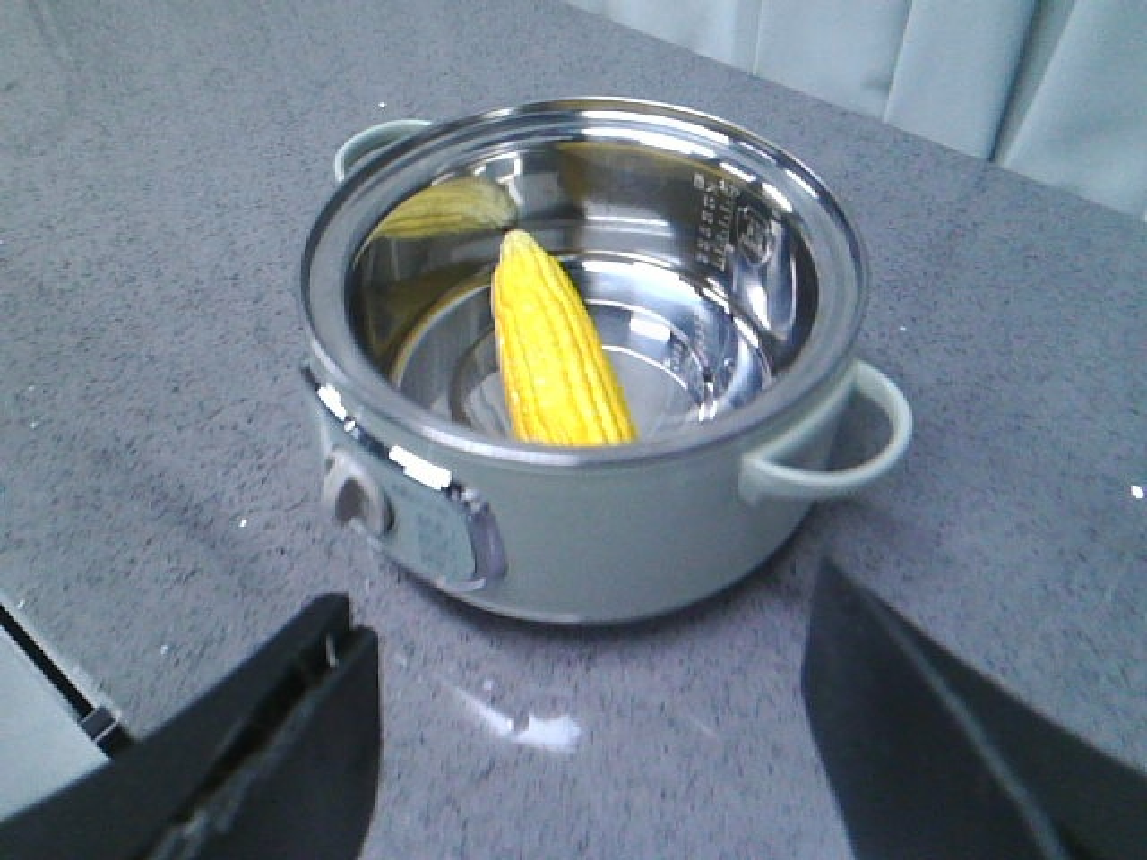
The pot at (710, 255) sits forty-six centimetres from the camera.
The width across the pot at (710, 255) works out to twenty-one centimetres.
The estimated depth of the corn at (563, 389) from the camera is thirty-seven centimetres.
